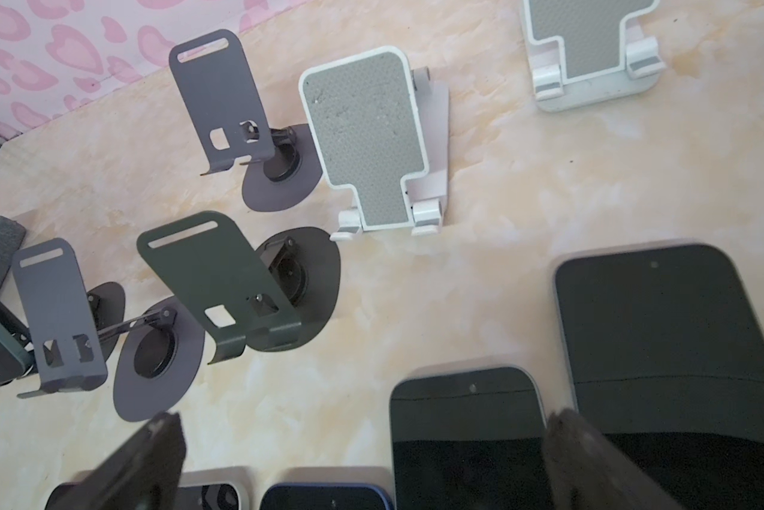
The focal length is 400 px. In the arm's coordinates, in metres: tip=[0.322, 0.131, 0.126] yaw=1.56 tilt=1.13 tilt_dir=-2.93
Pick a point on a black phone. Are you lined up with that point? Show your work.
Black phone: at (677, 386)
Where the gripper would land if it went straight down: (464, 468)
Gap right in the picture ≈ 0.089 m
Gap up in the picture ≈ 0.023 m
Picture right, in the arm's axes = (cos(yaw), sin(yaw)) = (cos(1.56), sin(1.56)) = (0.011, 1.000)
Picture up, in the arm's axes = (-sin(yaw), cos(yaw)) = (-1.000, 0.011)
Move = gap right × picture right + gap up × picture up = 0.089 × (0.011, 1.000) + 0.023 × (-1.000, 0.011) = (-0.022, 0.089) m
New position = tip + move = (0.322, 0.131) + (-0.022, 0.089) = (0.300, 0.220) m
Distance to move = √((-0.022)² + 0.089²) = 0.092 m
Lined up (within 0.02 m)? 0.092 ≥ 0.02, so no
